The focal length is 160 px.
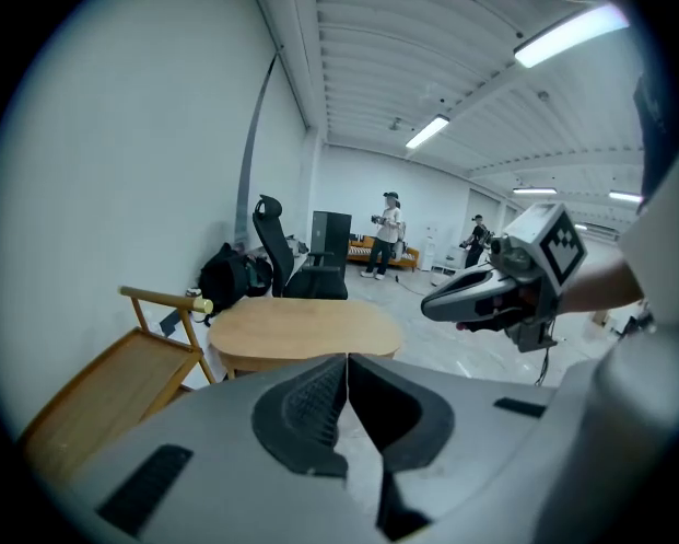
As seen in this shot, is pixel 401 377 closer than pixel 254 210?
Yes

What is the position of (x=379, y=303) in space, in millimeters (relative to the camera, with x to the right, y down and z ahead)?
(537, 425, 2127)

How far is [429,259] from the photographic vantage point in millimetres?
3992

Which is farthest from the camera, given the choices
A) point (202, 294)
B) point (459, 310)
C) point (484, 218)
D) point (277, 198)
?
point (484, 218)

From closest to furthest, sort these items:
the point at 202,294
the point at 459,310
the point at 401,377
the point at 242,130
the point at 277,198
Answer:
the point at 401,377 < the point at 459,310 < the point at 202,294 < the point at 242,130 < the point at 277,198

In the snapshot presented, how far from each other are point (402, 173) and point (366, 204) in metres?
1.20

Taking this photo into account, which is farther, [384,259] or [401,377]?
[384,259]

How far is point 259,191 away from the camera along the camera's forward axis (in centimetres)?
138.8

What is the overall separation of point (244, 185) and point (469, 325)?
1.58 metres

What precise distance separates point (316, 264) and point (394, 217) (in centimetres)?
178.9

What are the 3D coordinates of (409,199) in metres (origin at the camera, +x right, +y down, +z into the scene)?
(1.702, -1.764, 3.619)

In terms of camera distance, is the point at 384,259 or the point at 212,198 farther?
the point at 384,259

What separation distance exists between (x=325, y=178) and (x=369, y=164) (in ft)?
3.54

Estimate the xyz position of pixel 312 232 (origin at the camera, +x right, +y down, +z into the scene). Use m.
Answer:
(-0.390, -0.561, 2.283)

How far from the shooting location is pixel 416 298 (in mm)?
2408

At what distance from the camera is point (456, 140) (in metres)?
2.21

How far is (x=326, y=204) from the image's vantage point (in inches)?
141.15

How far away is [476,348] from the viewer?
1.31 m

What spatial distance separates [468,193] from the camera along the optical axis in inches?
140.19

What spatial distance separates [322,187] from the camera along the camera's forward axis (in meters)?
3.47

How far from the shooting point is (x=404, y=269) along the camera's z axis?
385.6 cm

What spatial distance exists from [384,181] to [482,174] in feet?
8.47

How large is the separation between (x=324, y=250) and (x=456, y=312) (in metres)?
2.01
